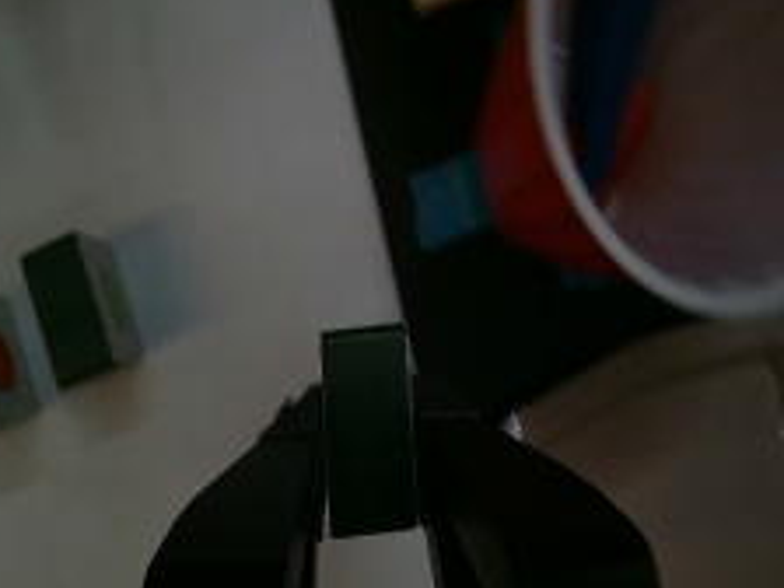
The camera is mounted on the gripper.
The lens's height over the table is 9in.
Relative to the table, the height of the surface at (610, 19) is 3in.
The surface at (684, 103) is 2in above the table.
